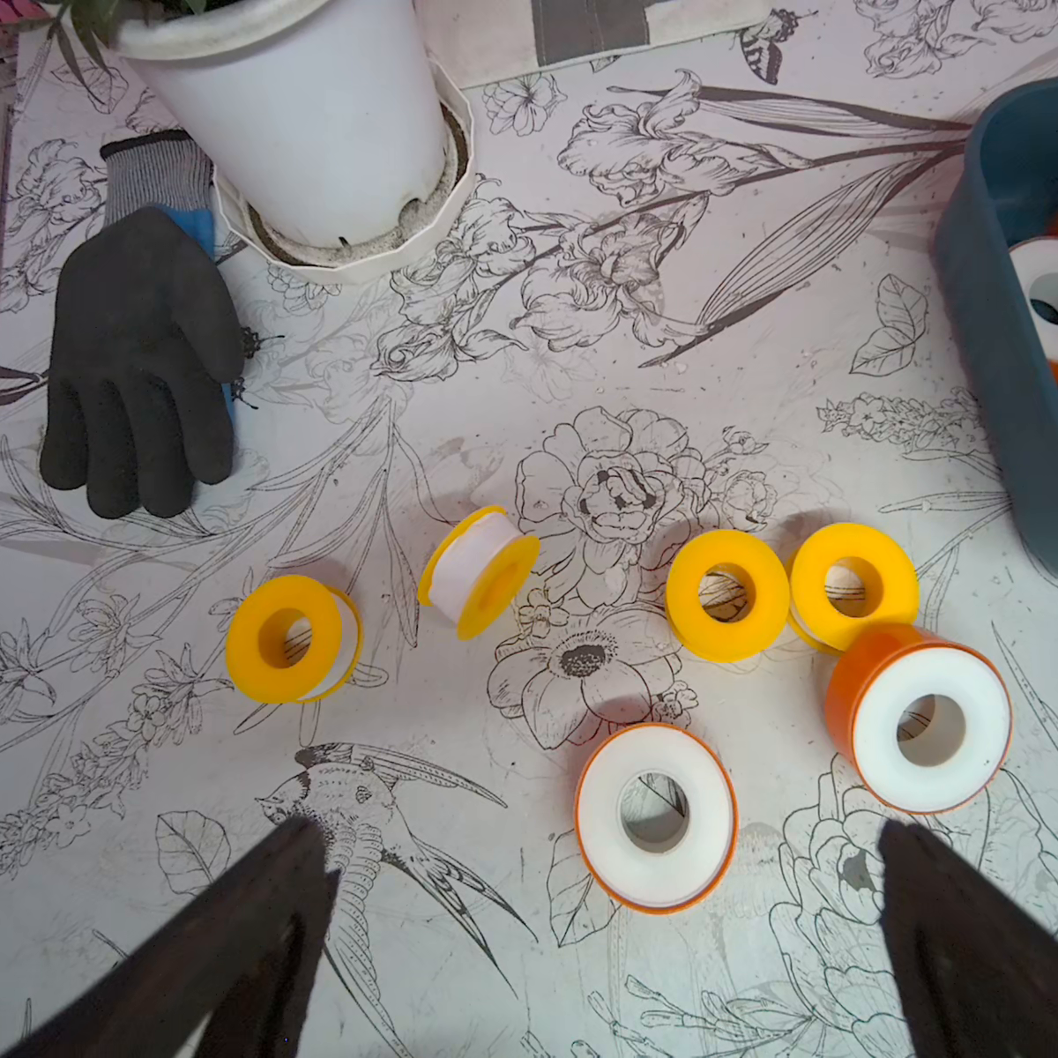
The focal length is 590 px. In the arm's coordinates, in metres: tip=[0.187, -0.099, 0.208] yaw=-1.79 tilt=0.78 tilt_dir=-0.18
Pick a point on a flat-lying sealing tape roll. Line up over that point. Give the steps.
Flat-lying sealing tape roll: at (291, 607)
Where the gripper would land: (623, 769)
Offset right in the picture ≈ -0.164 m
Offset up in the picture ≈ 0.070 m
Picture right, in the arm's axes = (cos(yaw), sin(yaw)) = (cos(-1.79), sin(-1.79)) = (-0.217, -0.976)
Picture up, in the arm's axes = (-sin(yaw), cos(yaw)) = (0.976, -0.217)
Move = offset right × picture right + offset up × picture up = -0.164 × (-0.217, -0.976) + 0.070 × (0.976, -0.217) = (0.104, 0.145) m
Target = tip + move = (0.187, -0.099) + (0.104, 0.145) = (0.291, 0.046) m
Distance to move = √(0.104² + 0.145²) = 0.178 m
Lined up before moving (within 0.02 m)? 0.178 ≥ 0.02, so no
